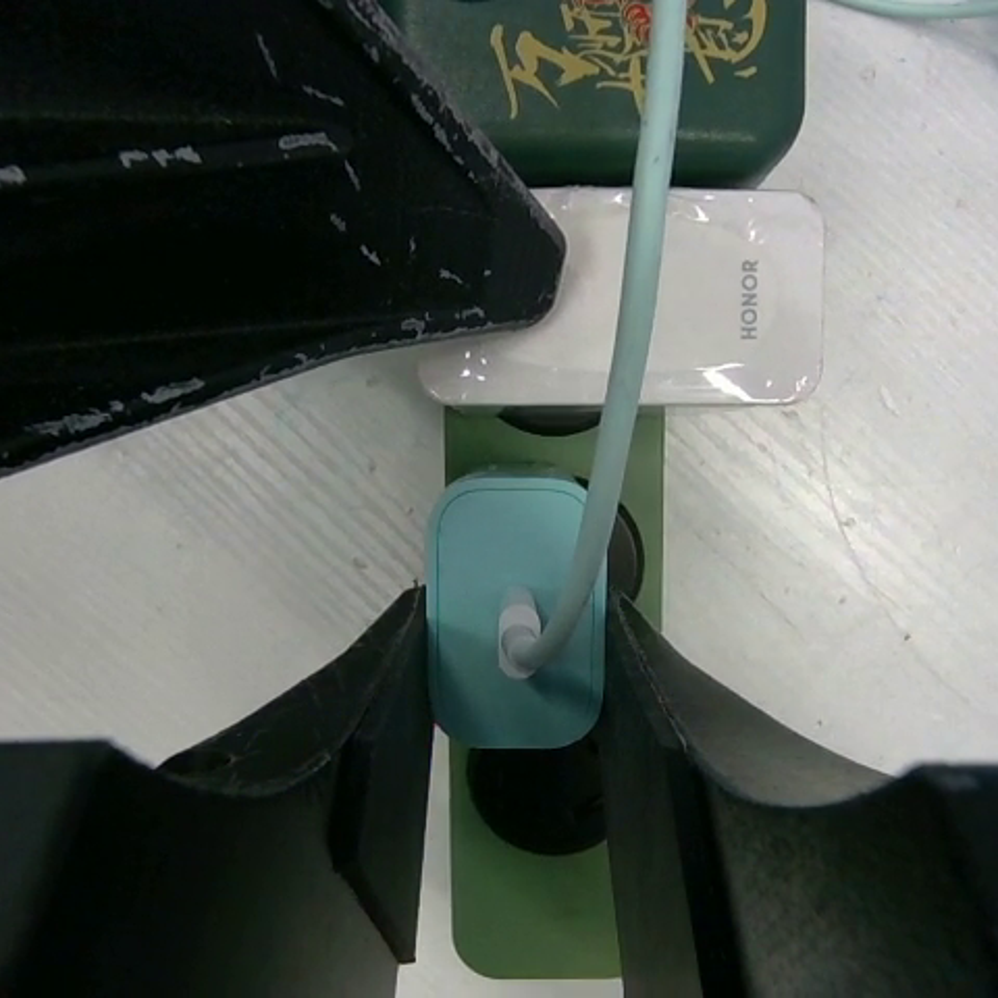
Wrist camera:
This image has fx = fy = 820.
Query: Say how far the tool tip is from the green power strip. Roughly is fine. Don't use digits.
Result: seven centimetres
